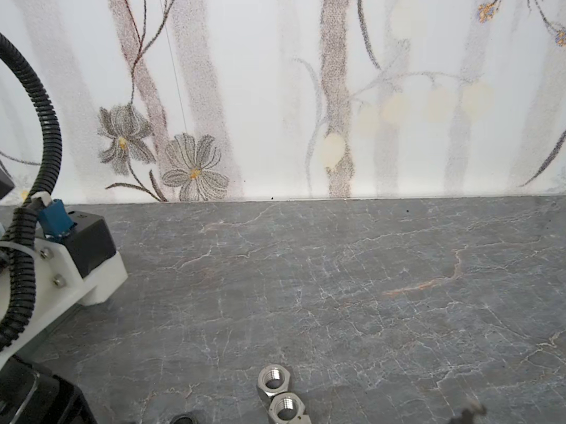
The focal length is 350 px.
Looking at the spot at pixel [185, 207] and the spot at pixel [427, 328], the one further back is the spot at pixel [185, 207].
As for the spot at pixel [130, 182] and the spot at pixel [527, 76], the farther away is the spot at pixel [130, 182].
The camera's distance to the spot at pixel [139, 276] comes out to 39.6 centimetres.
